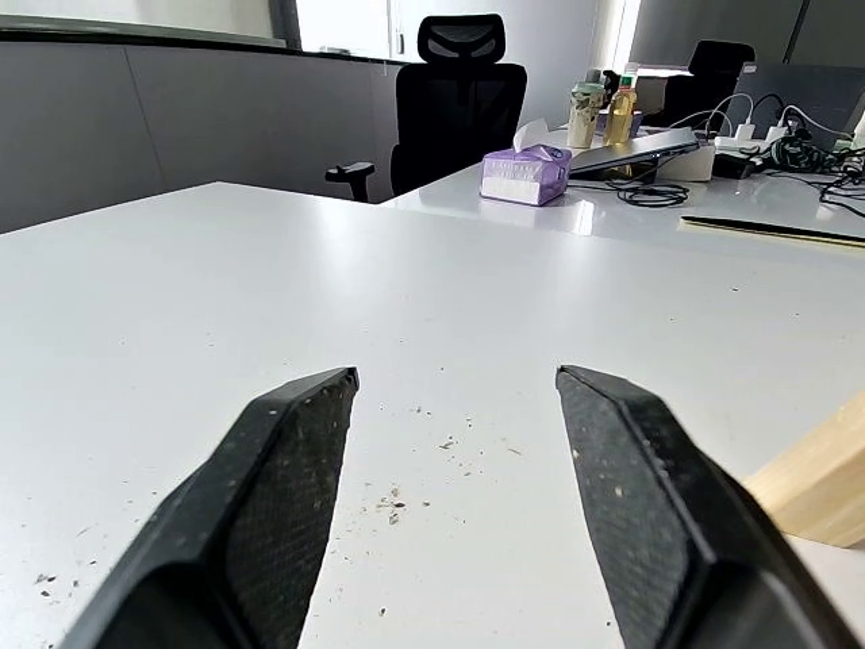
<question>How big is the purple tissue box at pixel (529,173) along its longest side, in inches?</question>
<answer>4.8 in</answer>
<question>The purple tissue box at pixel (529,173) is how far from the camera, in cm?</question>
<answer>55.4 cm</answer>
